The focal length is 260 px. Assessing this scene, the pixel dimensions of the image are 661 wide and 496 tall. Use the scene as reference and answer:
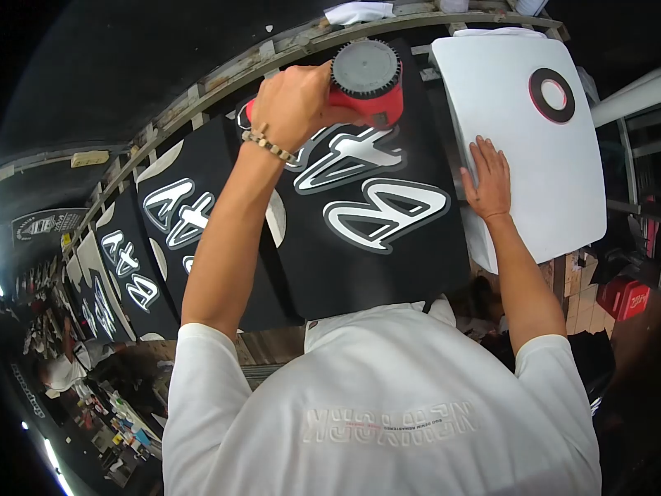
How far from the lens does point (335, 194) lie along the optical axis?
20.61 inches

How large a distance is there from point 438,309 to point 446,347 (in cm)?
24.0

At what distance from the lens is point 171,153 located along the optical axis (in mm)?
565

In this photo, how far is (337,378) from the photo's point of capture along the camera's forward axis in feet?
0.977

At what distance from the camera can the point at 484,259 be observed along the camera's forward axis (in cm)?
50.9

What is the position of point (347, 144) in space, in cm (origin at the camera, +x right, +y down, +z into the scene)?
(3.0, -20.9, 48.7)

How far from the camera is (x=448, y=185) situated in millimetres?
465

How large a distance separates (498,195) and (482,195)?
0.111 ft

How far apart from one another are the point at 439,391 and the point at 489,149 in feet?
1.455

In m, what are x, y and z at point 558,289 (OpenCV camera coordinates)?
(1.414, 0.268, 1.103)

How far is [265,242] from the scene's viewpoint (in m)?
0.581

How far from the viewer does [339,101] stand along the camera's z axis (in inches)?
10.71

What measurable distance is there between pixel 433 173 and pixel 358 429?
45.8 cm

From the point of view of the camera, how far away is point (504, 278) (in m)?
0.339

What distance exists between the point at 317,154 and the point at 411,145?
7.49 inches

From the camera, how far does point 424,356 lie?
298mm

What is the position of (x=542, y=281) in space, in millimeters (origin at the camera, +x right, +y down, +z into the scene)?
(302, 49, 269)
